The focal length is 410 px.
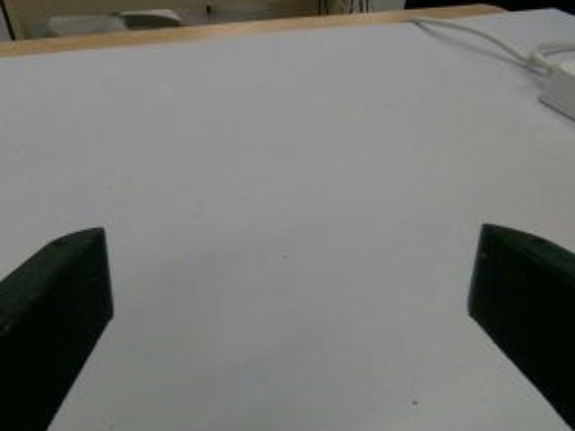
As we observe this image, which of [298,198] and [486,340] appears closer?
[486,340]

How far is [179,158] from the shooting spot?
262mm

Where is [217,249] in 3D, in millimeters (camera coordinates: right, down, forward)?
(-36, 18, 209)

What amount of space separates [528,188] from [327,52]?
23.3cm

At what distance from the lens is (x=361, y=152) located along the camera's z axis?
0.291m

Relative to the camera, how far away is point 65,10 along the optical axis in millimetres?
1244

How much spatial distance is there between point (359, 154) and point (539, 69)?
0.917 ft

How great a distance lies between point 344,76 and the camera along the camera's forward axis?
1.253 feet

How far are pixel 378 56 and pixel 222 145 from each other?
0.231m

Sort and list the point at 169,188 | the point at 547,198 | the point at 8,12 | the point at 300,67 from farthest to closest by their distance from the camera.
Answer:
the point at 8,12 → the point at 300,67 → the point at 547,198 → the point at 169,188

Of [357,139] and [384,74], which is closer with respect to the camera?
[357,139]

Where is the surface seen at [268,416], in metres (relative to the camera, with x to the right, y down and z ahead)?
(-0.007, 0.075, 0.151)

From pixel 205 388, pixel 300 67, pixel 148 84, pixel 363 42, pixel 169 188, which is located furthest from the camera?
pixel 363 42

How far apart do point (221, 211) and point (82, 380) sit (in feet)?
0.367

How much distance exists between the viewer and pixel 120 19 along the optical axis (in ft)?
5.526

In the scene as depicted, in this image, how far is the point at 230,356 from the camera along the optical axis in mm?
167

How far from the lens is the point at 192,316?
0.584ft

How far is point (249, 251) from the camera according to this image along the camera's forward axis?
0.211m

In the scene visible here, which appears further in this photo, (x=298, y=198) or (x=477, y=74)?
(x=477, y=74)

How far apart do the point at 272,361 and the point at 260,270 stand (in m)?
0.048

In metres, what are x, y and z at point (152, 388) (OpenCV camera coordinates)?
(-0.052, 0.066, 0.152)

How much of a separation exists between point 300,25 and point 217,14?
1.735 meters

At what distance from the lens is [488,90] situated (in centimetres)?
39.5
